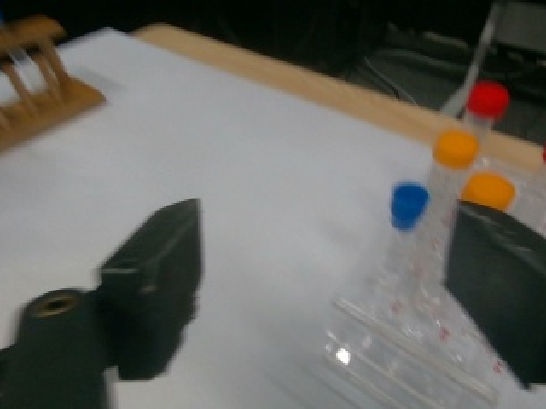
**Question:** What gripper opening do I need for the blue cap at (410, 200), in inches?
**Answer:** 0.5 in

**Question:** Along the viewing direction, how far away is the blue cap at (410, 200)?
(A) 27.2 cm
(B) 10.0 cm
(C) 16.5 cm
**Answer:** C

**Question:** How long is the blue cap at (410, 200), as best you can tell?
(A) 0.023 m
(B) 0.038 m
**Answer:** A

